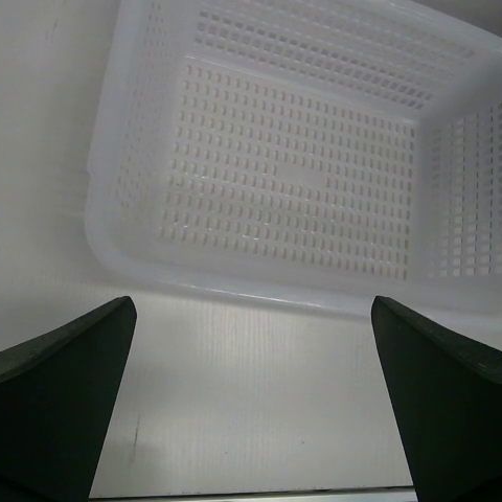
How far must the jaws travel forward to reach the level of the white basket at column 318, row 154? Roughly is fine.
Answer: ~0.26 meters
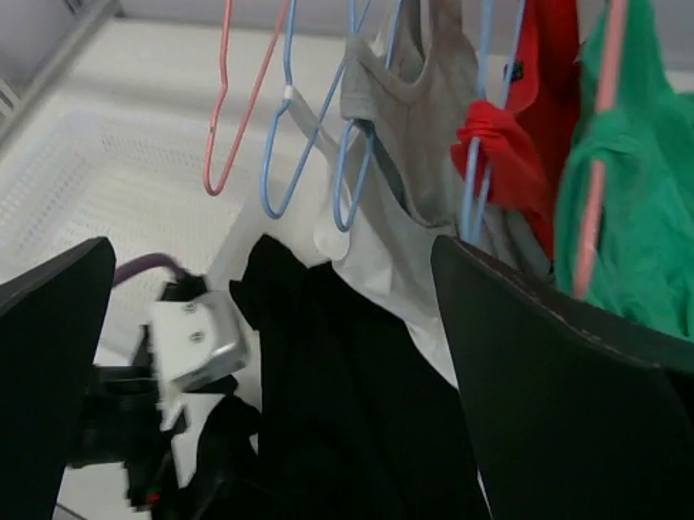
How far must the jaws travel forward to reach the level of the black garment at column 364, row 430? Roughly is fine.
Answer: ~0.07 meters
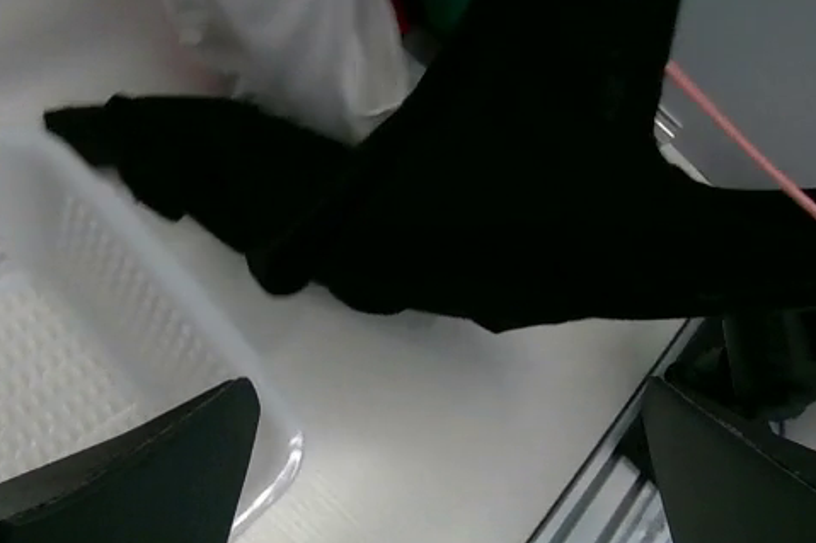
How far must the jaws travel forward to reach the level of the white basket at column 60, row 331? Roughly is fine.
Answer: ~0.19 meters
